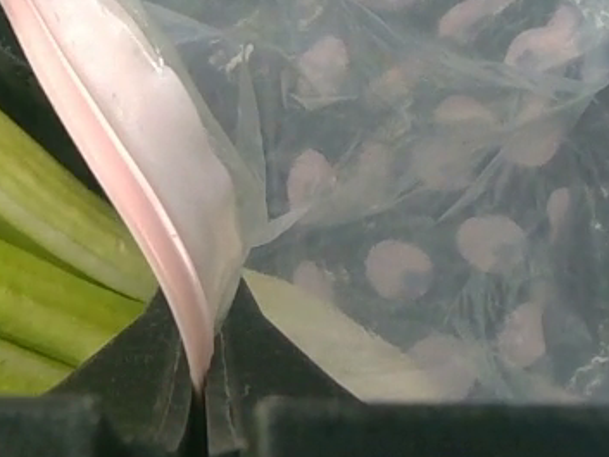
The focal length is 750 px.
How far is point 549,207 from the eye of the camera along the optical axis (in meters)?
0.371

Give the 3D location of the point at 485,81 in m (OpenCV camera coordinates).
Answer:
(0.089, -0.074, 0.381)

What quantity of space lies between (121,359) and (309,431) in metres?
0.060

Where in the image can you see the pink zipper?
(102,78)

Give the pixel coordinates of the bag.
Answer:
[464,145]

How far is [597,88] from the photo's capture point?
370mm

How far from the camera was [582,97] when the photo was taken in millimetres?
372

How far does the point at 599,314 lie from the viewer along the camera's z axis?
0.370 meters

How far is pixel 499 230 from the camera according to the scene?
1.223 ft

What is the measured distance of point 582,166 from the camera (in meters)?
0.371

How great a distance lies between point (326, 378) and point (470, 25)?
0.345 metres

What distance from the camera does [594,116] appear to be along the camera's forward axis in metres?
0.372

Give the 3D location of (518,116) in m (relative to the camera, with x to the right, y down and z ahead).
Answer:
(0.103, -0.055, 0.375)

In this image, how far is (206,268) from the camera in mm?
112
